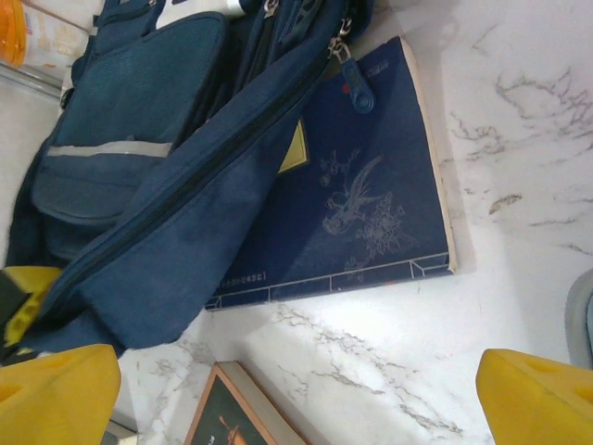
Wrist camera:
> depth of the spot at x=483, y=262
6.7 inches.
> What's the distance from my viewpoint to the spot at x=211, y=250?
8.6 inches.
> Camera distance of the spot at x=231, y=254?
9.0 inches.
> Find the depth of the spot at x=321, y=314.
8.8 inches.
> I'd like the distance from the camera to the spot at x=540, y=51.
6.7 inches.
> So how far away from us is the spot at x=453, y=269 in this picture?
6.8 inches.
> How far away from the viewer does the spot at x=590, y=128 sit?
6.0 inches.
